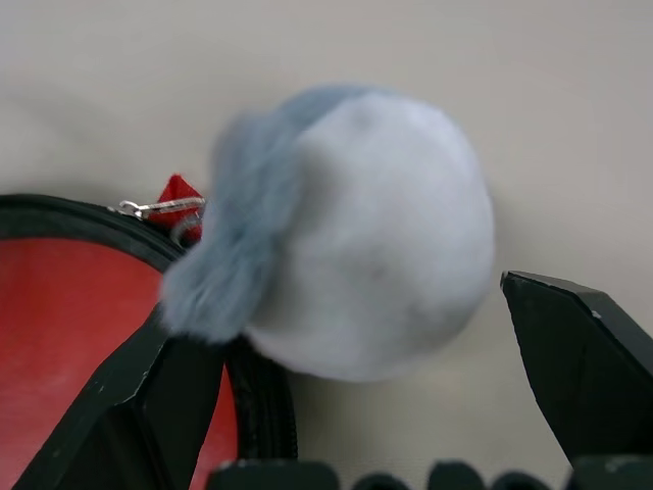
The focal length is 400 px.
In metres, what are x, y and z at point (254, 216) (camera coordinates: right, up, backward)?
(-0.012, 0.005, -0.075)

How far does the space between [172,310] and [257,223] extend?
2.2 centimetres

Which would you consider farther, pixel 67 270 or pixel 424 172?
pixel 67 270

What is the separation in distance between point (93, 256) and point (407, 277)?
11.4 centimetres

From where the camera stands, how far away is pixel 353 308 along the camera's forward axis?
0.085m

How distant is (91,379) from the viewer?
63 millimetres

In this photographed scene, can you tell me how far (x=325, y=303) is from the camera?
0.083 metres

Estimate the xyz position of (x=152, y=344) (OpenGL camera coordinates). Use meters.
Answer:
(-0.029, -0.017, -0.068)

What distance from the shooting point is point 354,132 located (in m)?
0.085

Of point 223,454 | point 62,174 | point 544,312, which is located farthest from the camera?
point 62,174

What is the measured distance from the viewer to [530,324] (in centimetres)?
8.7

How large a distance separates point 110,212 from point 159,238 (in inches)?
0.80

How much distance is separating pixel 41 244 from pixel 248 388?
0.305 feet

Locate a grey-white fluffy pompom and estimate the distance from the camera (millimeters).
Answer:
(346, 236), 81 millimeters

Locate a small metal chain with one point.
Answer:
(153,206)

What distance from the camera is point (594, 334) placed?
0.070 meters

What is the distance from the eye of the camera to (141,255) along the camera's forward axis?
13.9cm

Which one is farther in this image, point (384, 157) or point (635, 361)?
point (384, 157)

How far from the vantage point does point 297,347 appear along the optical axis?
0.087m
